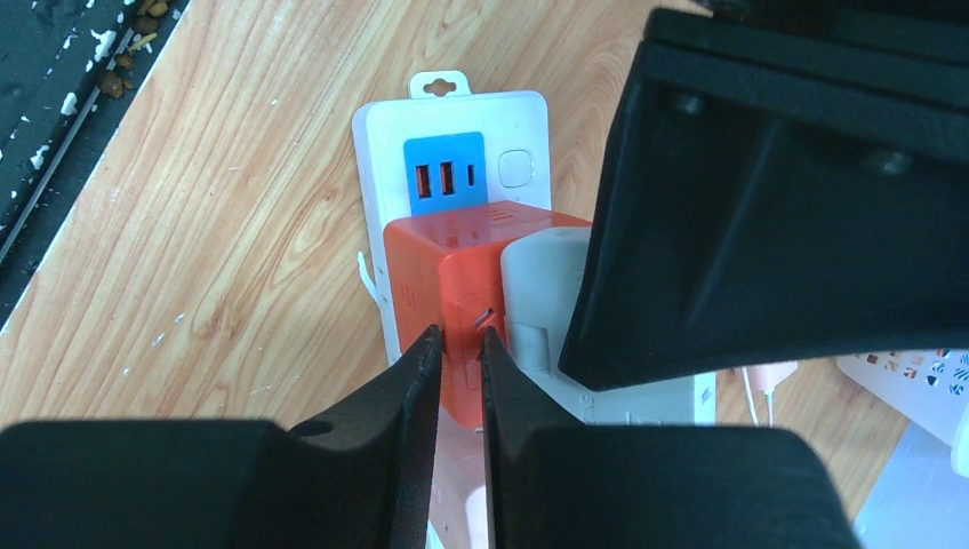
To drag a selection box from the center of the orange cube adapter at (446, 245) to the center of the white power strip at (506, 114) in top-origin pixel coordinates, would the y displacement be positive or negative?
A) negative B) positive
A)
If your eyes travel down the frame, which of the white power strip at (506, 114) or the orange cube adapter at (446, 245) is the final one they meet?
A) the white power strip B) the orange cube adapter
B)
